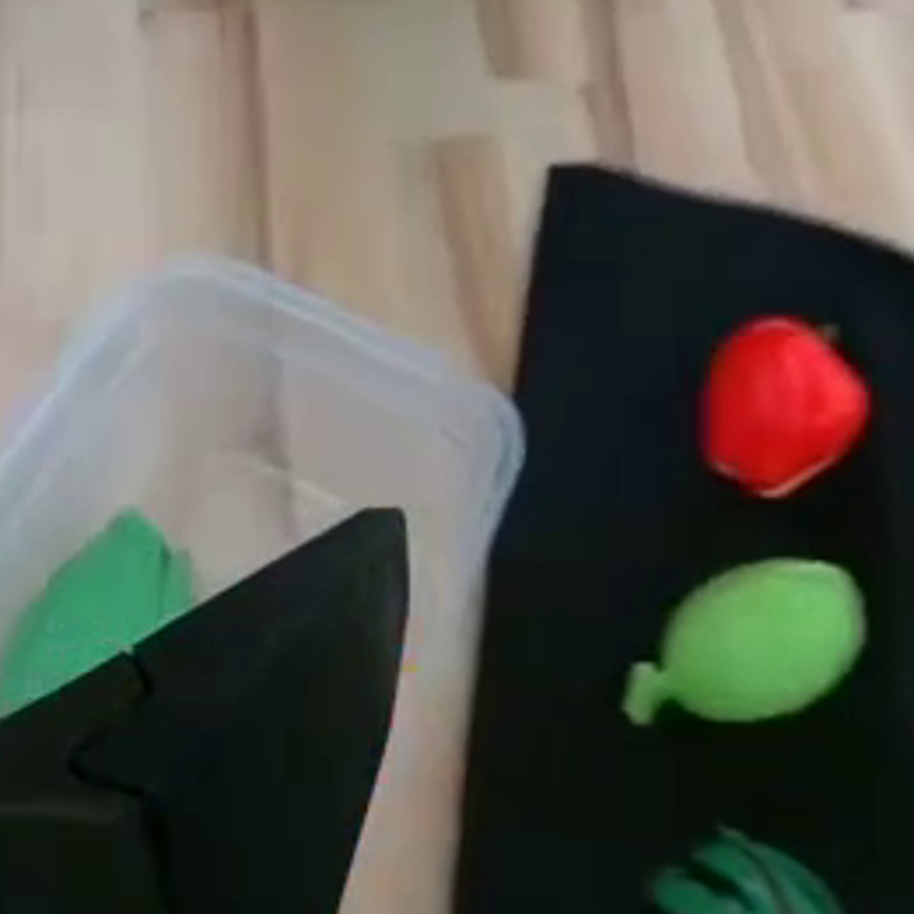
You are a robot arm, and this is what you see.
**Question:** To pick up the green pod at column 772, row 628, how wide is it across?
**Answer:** About 4.7 centimetres.

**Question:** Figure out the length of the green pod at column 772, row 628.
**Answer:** Best guess, 6.7 centimetres.

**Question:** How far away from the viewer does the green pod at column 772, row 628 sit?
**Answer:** About 36.0 centimetres from the camera.

